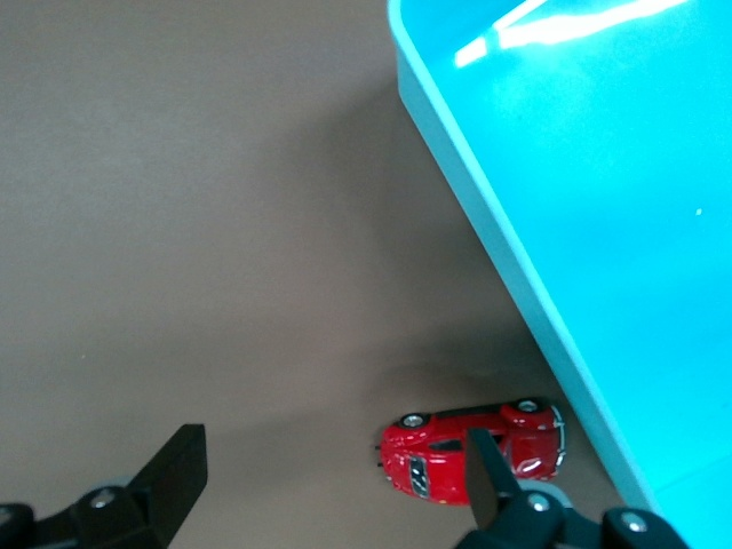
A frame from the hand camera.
Operator: I need the distance between the fingertips and the toy seen at x=423, y=446. No need to be exact.
Robot: About 11cm.
